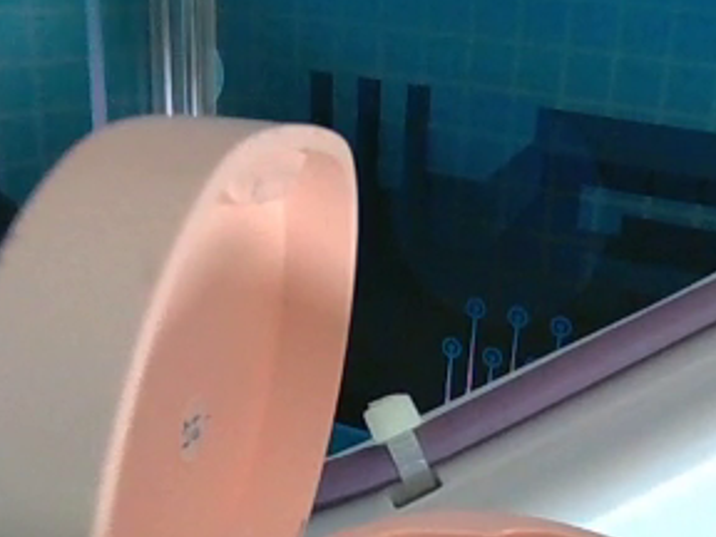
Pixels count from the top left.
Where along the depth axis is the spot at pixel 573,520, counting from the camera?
The depth is 134 mm.
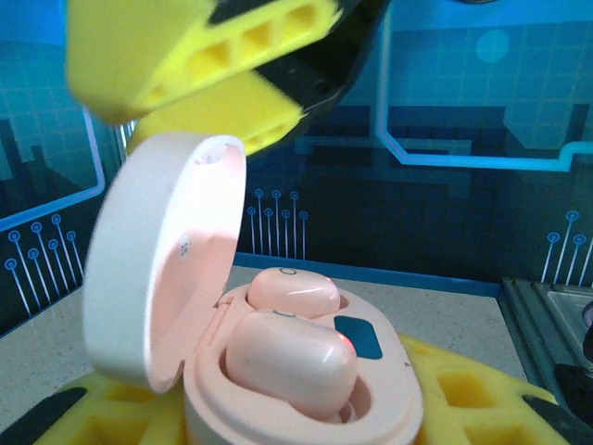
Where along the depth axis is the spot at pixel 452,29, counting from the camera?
The depth is 524 mm.
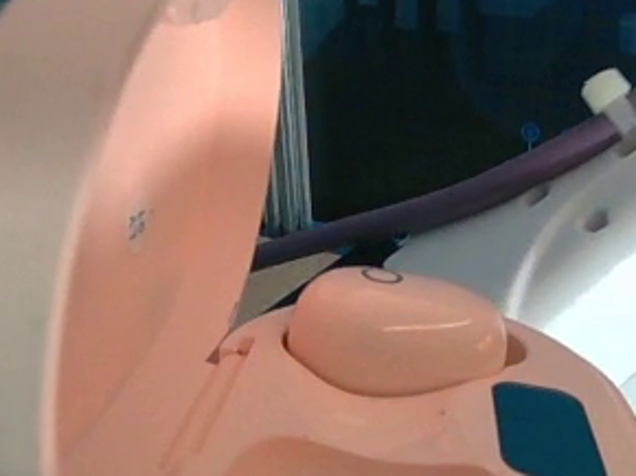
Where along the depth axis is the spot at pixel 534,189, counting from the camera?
The depth is 177 mm.
